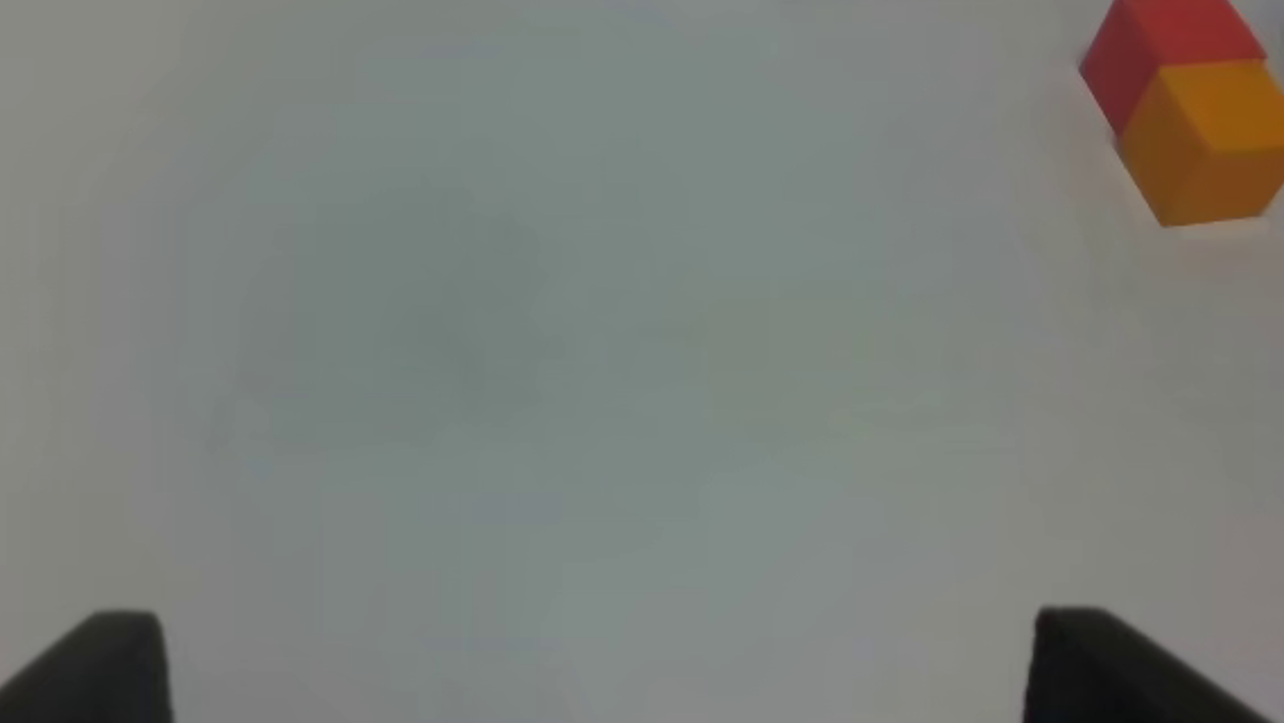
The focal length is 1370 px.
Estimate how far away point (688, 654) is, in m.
0.38
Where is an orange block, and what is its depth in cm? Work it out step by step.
Pixel: (1203, 143)
Edges: (1199, 67), (1210, 220)
Apparent span = sqrt((1210 - 1199)^2 + (220 - 67)^2) = 153 px
Physical span ≈ 5.2 cm
Distance from the camera = focal length * physical span / apparent span = 1370 * 5.2 / 153 = 46.6 cm
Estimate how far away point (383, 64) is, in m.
0.51
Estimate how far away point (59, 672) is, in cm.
10.5
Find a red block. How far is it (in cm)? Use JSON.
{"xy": [1174, 23], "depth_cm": 48.6}
